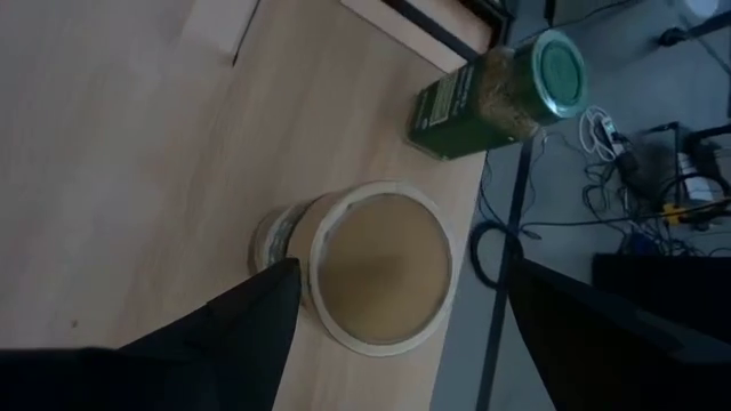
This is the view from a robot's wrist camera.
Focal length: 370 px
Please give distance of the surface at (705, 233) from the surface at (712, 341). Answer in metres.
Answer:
2.80
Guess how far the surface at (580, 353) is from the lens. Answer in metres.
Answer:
0.07
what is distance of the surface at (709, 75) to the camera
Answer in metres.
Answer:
2.66
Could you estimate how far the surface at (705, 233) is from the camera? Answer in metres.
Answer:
2.13
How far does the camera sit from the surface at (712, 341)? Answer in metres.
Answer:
0.06
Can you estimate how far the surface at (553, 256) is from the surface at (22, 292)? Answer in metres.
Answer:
1.86
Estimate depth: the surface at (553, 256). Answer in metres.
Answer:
1.74
